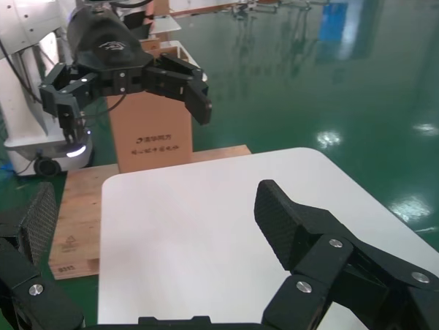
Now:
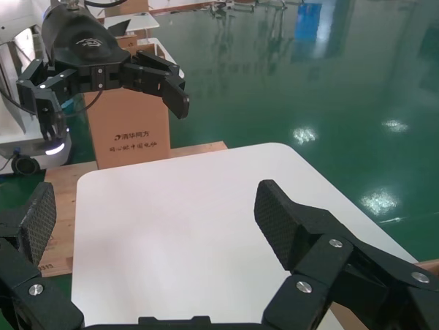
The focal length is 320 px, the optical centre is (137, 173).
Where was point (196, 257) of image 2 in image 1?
[221, 263]
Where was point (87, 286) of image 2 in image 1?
[112, 288]
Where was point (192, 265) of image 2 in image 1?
[217, 271]
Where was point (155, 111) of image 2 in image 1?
[177, 115]
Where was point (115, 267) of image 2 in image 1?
[140, 271]
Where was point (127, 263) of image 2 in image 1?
[151, 267]
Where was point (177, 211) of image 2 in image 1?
[201, 215]
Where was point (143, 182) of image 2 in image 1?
[166, 186]
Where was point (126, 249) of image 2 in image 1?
[150, 253]
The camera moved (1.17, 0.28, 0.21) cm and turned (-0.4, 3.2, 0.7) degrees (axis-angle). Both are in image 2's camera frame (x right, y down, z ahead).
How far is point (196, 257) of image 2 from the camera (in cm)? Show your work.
Same point in image 1: (221, 263)
Lens distortion: small
Without the rotation = (221, 263) rotated by (0.4, -3.2, -0.7) degrees = (203, 259)
Shift in x = 203 - 196 = 7 px, too small to triangulate
Depth ≈ 48.1 cm
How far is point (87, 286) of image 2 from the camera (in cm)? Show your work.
Same point in image 1: (112, 288)
Lens distortion: small
Without the rotation = (112, 288) rotated by (0.4, -3.2, -0.7) degrees = (95, 287)
Shift in x = 95 - 87 = 8 px, too small to triangulate
Depth ≈ 45.0 cm
